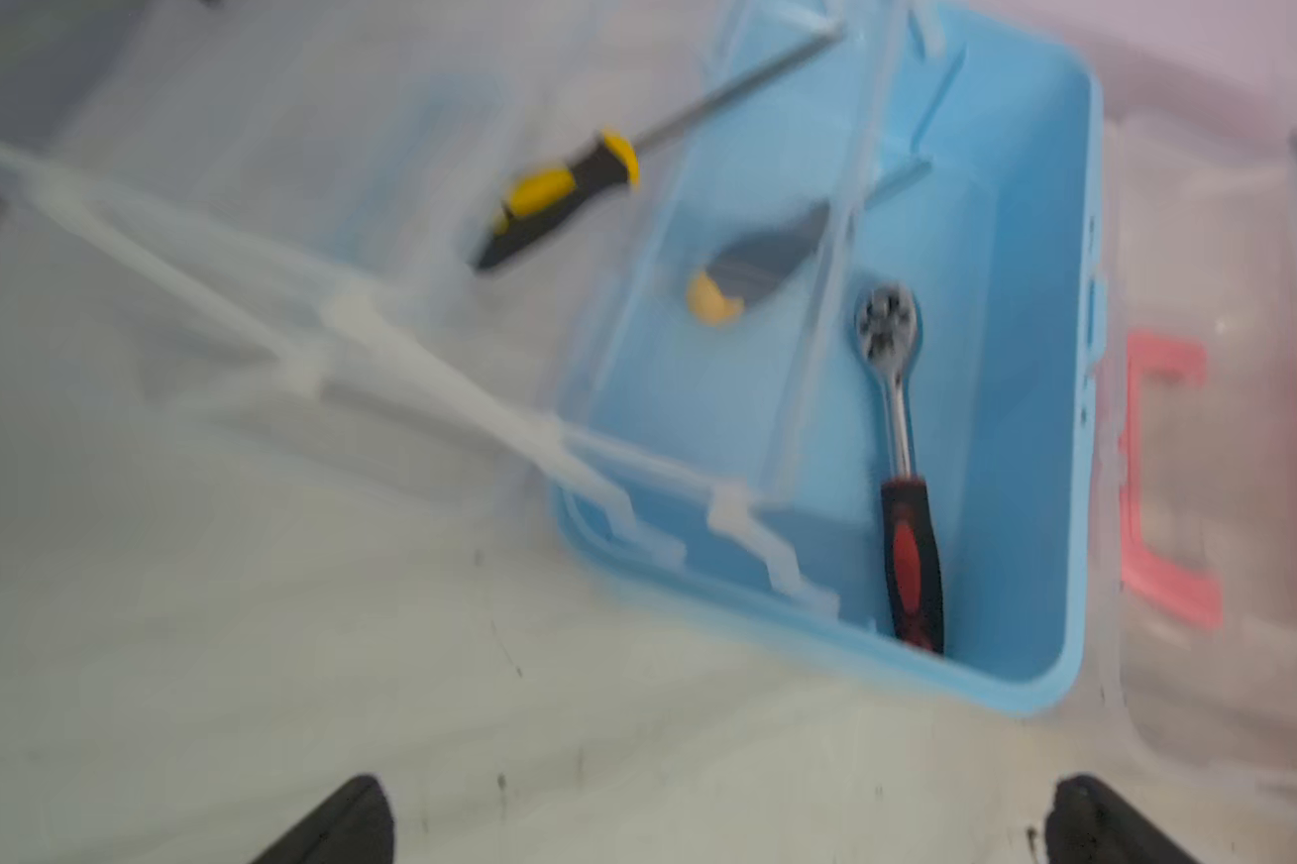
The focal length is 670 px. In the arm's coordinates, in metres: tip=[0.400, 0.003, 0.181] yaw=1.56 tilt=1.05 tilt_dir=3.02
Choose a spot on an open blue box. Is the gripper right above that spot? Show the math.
Open blue box: at (1011, 385)
Where the gripper would land: (653, 858)
Gap right in the picture ≈ 0.132 m
Gap up in the picture ≈ 0.153 m
Picture right, in the arm's axes = (cos(yaw), sin(yaw)) = (cos(1.56), sin(1.56)) = (0.011, 1.000)
Picture up, in the arm's axes = (-sin(yaw), cos(yaw)) = (-1.000, 0.011)
Move = gap right × picture right + gap up × picture up = 0.132 × (0.011, 1.000) + 0.153 × (-1.000, 0.011) = (-0.152, 0.134) m
Target = tip + move = (0.400, 0.003) + (-0.152, 0.134) = (0.248, 0.137) m
Length of the move = √((-0.152)² + 0.134²) = 0.203 m
Lined up (within 0.02 m)? 0.203 ≥ 0.02, so no
